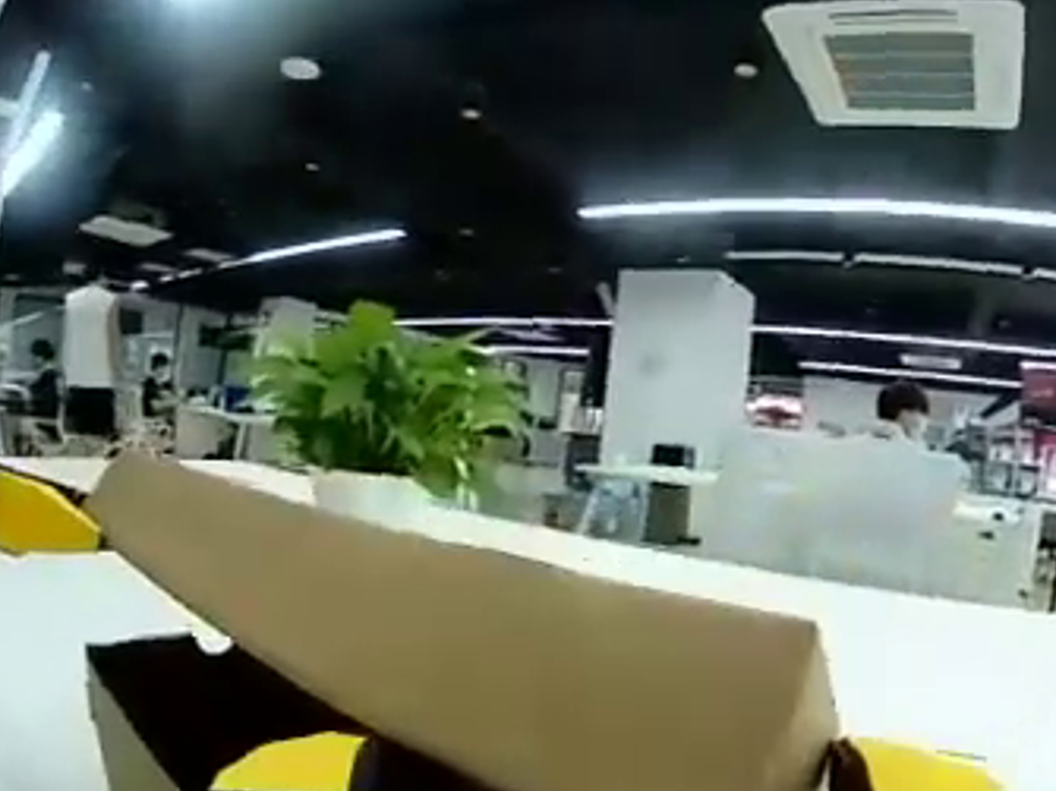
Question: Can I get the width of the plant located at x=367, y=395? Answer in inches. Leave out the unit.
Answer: 6.8

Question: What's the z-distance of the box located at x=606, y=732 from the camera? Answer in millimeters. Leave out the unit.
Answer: 62

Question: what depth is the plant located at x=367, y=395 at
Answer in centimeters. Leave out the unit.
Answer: 72.3

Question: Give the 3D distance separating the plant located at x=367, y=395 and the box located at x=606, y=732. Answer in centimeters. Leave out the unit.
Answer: 71.1

